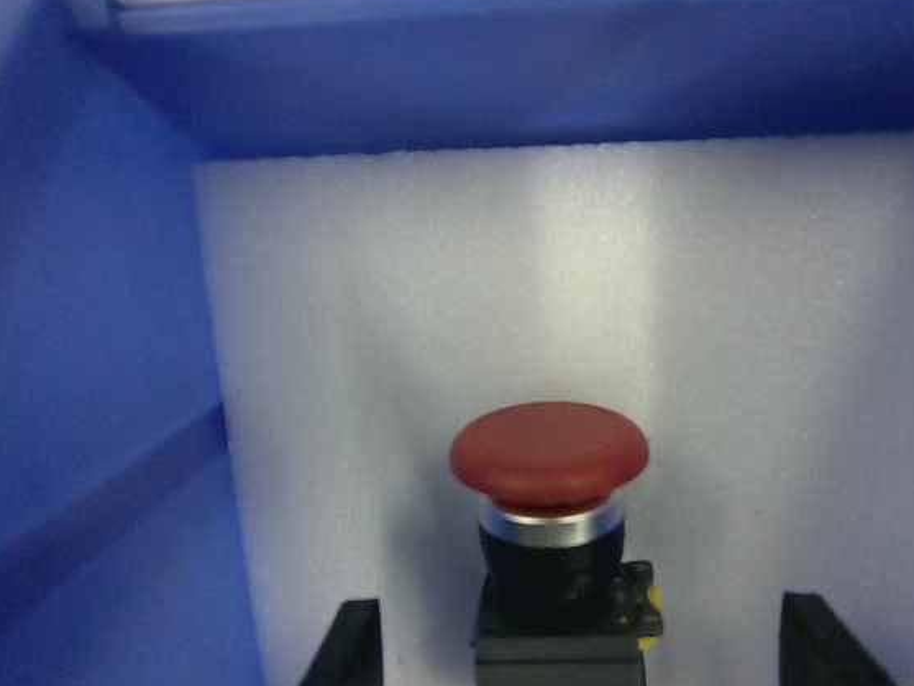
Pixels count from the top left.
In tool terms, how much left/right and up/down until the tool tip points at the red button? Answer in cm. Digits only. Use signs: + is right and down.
-0.6, -3.8
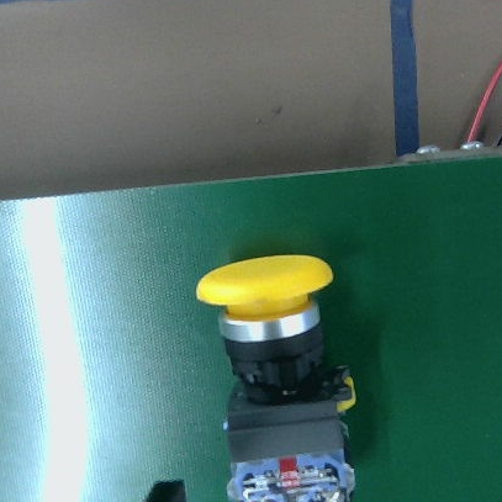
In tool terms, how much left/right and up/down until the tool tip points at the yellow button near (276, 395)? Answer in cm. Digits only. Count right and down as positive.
-2.3, -2.5
